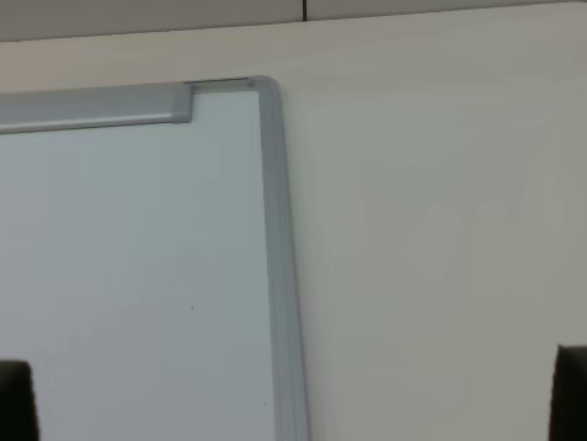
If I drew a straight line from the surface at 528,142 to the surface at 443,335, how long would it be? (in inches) 7.4
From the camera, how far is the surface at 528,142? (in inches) 21.8
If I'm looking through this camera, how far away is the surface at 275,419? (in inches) 16.0
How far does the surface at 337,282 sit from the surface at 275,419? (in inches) 4.0
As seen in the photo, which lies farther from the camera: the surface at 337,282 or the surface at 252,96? surface at 252,96
